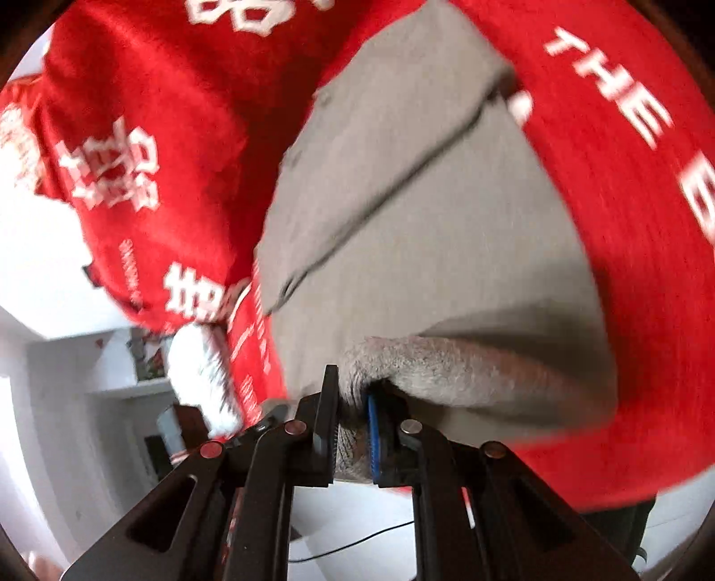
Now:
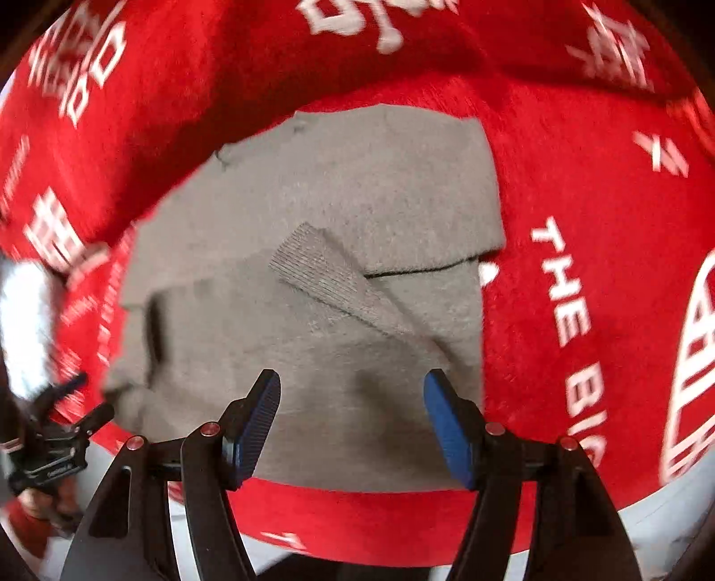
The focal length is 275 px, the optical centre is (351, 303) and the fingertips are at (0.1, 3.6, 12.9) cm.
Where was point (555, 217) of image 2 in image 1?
[561, 25]
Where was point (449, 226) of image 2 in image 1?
[454, 85]
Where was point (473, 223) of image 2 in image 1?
[471, 68]
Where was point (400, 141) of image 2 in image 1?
[391, 53]
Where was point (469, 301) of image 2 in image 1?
[510, 139]
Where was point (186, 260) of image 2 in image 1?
[292, 248]
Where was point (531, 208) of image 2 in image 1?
[532, 30]
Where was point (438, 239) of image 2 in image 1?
[451, 101]
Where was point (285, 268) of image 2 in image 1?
[356, 199]
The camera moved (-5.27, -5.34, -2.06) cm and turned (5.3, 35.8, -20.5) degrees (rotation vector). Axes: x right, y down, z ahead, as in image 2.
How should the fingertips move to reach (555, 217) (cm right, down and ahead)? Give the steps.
Same point in image 1: (561, 25)
Lens distortion: too large to triangulate
Estimated depth: about 18.3 cm
Right of the camera: about 17.9 cm
Down from the camera: about -7.4 cm
From the fingertips = (right, down, depth) - fingertips = (17.9, -7.4, 18.3) - (0.1, 3.6, 12.9) = (17.8, -11.0, 5.4) cm
Would closing now pinch that exact spot? no
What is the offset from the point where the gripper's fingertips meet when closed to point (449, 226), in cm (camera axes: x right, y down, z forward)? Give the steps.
Same point in image 1: (454, 85)
Lens distortion: too large to triangulate
Estimated depth: about 18.7 cm
Right of the camera: about 7.2 cm
Down from the camera: about -5.6 cm
From the fingertips = (right, down, depth) - fingertips = (7.2, -5.6, 18.7) - (0.1, 3.6, 12.9) = (7.1, -9.2, 5.8) cm
Would closing now pinch that exact spot? no
